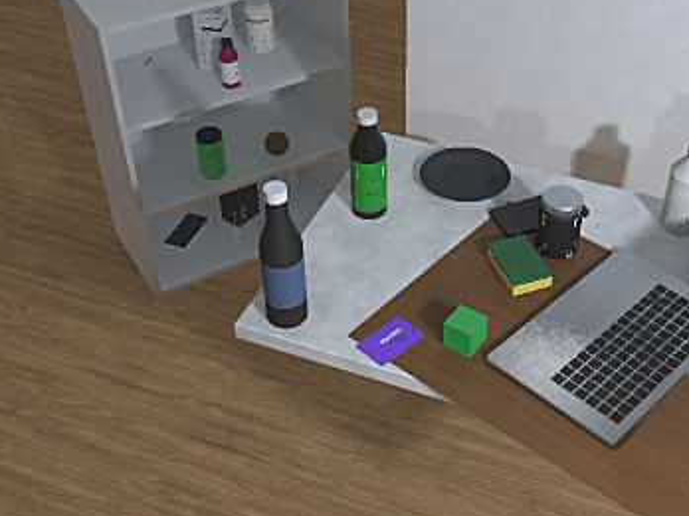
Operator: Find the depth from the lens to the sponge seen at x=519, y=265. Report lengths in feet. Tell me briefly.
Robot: About 4.9 ft.
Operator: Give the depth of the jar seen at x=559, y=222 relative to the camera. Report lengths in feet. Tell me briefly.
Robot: 4.9 ft or so.
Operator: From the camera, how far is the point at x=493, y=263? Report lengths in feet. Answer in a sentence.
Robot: I'd estimate 5.0 ft.
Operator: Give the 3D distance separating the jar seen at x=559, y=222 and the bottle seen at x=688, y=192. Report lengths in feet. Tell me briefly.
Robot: Best guess: 0.7 ft.
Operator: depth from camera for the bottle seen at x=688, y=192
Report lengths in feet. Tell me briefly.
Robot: About 5.0 ft from the camera.
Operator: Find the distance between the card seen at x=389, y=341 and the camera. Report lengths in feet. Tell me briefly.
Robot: Roughly 4.7 ft from the viewpoint.
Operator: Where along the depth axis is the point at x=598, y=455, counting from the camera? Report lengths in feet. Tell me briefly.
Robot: 4.1 ft from the camera.
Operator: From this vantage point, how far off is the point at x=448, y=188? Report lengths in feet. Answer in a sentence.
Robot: The depth is 5.5 ft.
